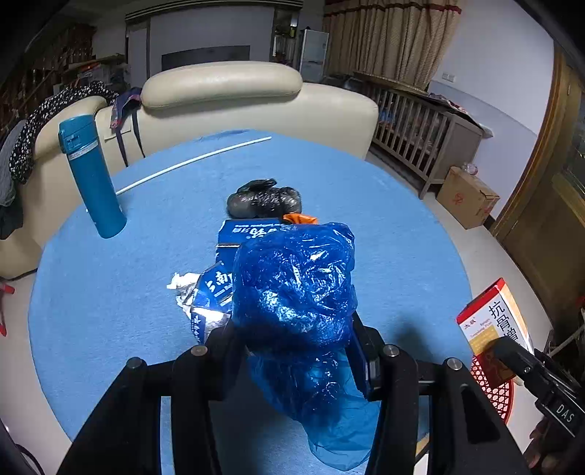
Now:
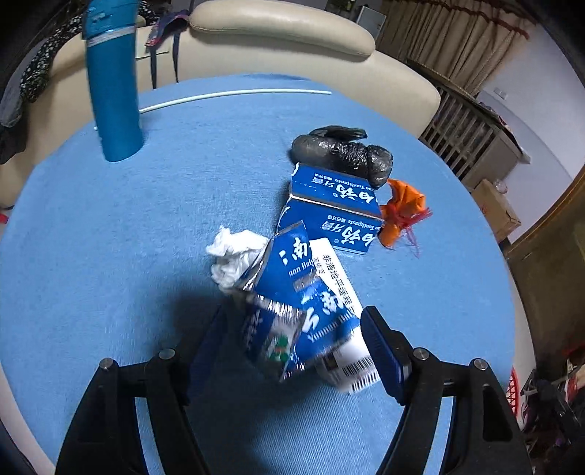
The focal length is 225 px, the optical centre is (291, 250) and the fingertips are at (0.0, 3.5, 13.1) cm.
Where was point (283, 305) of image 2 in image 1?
[212, 311]
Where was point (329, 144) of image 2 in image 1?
[249, 197]
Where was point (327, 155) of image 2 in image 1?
[248, 206]
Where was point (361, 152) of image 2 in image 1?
[274, 196]
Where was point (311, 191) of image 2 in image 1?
[232, 239]
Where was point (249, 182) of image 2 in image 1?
[201, 238]
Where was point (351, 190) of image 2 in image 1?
[262, 230]
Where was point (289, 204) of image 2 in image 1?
[218, 251]
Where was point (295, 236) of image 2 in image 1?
[216, 271]
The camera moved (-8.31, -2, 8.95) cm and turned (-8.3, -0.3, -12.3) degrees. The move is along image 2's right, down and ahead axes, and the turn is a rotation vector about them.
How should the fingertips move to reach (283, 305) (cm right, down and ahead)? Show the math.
Match in image 1: (212, 311)
Lens distortion: too large to triangulate
Depth: about 12.6 cm
Right of the camera = (x - centre x) * depth / focal length = (283 - 291) * 12.6 / 225 = -0.4 cm
Down from the camera = (y - centre y) * depth / focal length = (305 - 250) * 12.6 / 225 = 3.1 cm
From the fingertips = (right, down, depth) - fingertips = (-0.4, 3.1, 12.6) - (0.0, 3.5, 13.1) = (-0.4, -0.4, -0.5) cm
Would the fingertips close on that exact spot? yes
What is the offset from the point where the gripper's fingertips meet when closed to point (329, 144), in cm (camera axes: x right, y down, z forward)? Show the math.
Match in image 1: (249, 197)
Lens distortion: too large to triangulate
Depth: about 23.5 cm
Right of the camera: about 4.4 cm
Down from the camera: about -12.1 cm
From the fingertips = (right, down, depth) - fingertips = (4.4, -12.1, 23.5) - (0.0, 3.5, 13.1) = (4.4, -15.6, 10.4) cm
Would the fingertips close on that exact spot? no
